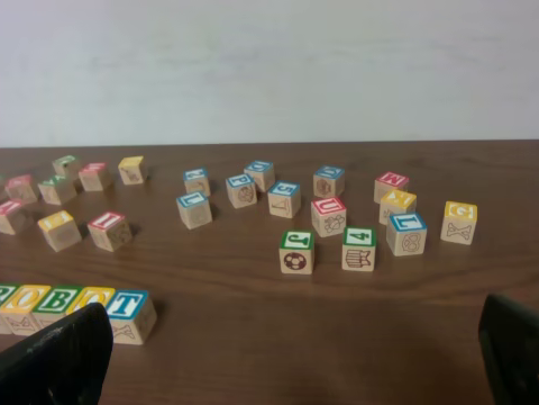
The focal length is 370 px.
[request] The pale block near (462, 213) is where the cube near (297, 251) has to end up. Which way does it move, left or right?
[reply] right
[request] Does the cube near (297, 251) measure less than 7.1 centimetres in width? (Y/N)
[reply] Y
